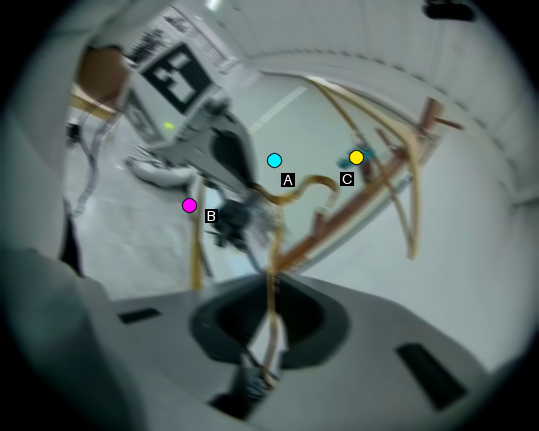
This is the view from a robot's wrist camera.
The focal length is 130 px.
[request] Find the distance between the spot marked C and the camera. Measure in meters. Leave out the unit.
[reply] 0.18
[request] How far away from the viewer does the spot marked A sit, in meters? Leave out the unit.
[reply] 1.35
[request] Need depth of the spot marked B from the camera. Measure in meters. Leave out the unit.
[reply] 1.61
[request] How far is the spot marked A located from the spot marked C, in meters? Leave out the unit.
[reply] 1.27
